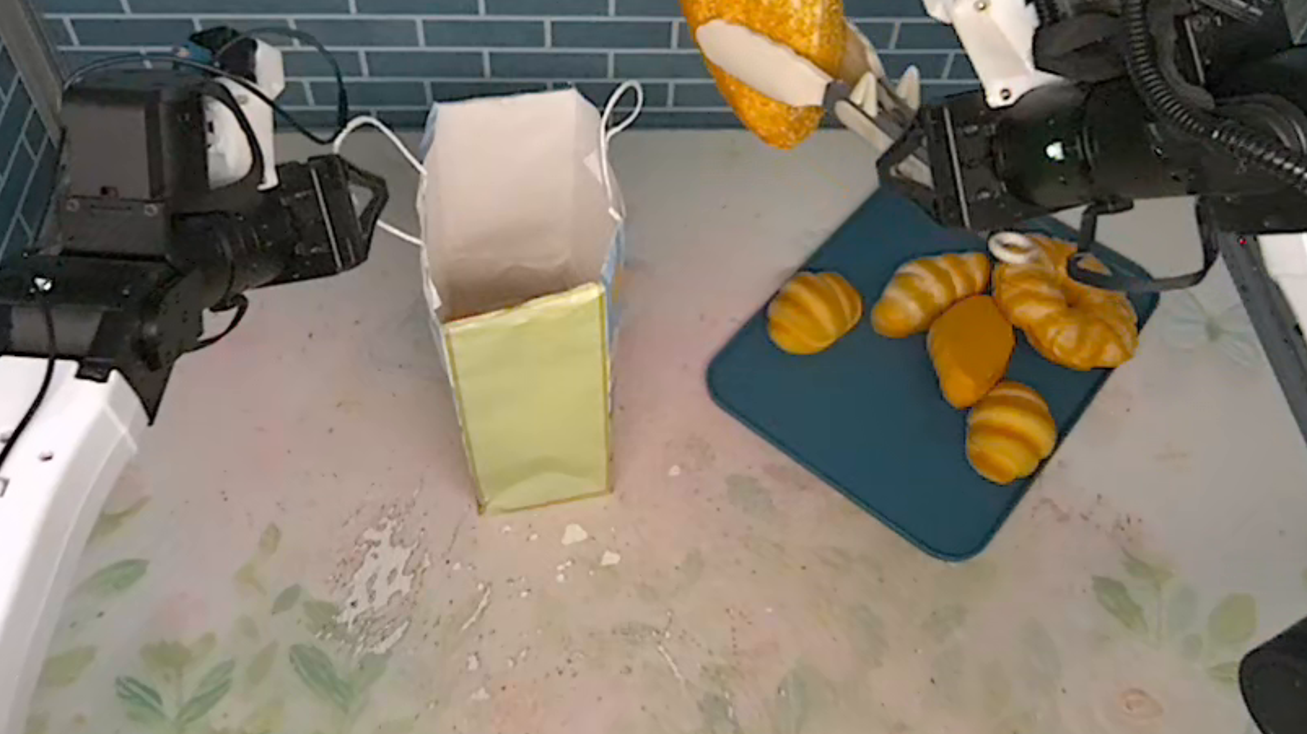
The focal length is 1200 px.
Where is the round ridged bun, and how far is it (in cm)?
(813, 314), 104.7 cm
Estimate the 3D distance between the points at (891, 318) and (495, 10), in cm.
47.8
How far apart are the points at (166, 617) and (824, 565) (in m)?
0.509
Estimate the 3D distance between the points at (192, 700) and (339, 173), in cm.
44.3
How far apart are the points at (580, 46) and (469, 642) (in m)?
0.589
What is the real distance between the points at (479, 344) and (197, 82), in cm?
26.6
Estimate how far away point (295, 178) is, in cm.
66.9
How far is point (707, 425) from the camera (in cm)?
102.6
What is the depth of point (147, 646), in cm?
90.3
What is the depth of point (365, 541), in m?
0.956
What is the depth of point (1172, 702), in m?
0.877
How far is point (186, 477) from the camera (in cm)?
99.4
